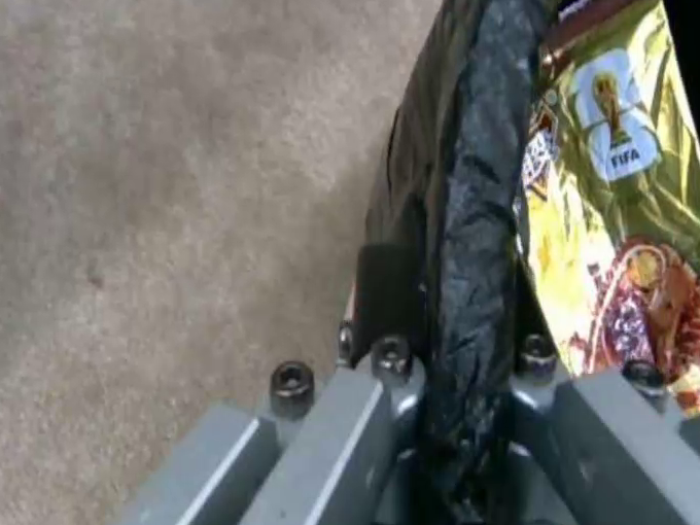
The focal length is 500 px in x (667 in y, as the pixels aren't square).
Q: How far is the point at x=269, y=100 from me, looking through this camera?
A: 13.0 in from the camera.
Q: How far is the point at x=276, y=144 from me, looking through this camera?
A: 13.0 in from the camera.
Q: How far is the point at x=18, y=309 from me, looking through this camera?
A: 11.0 in from the camera.
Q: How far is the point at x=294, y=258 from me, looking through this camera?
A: 12.8 in from the camera.
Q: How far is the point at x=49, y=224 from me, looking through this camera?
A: 11.3 in from the camera.
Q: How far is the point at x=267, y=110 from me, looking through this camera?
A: 13.0 in from the camera.
